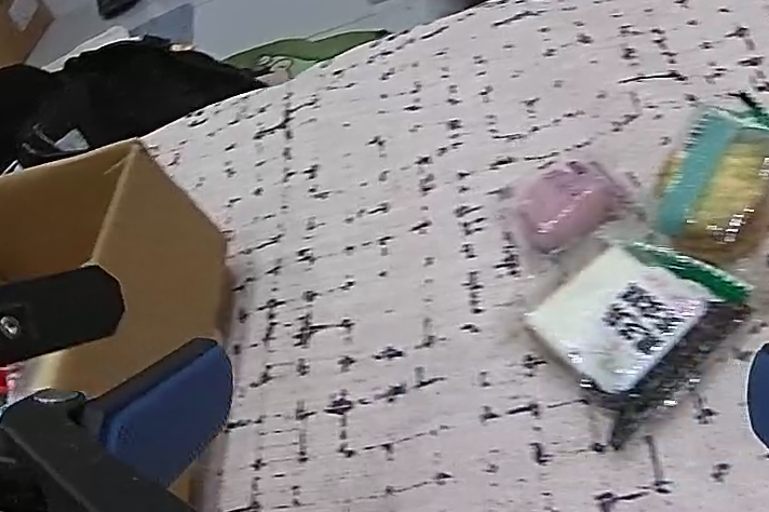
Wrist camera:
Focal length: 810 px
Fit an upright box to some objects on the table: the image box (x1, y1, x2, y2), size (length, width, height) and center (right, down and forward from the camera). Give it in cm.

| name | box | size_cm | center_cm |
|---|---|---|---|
| small clear plastic package | [526, 243, 751, 450] | [7.6, 6.2, 2.2] | [9.4, 2.4, 28.6] |
| pink packaged item | [513, 159, 626, 254] | [4.5, 3.3, 1.9] | [7.7, -1.9, 33.4] |

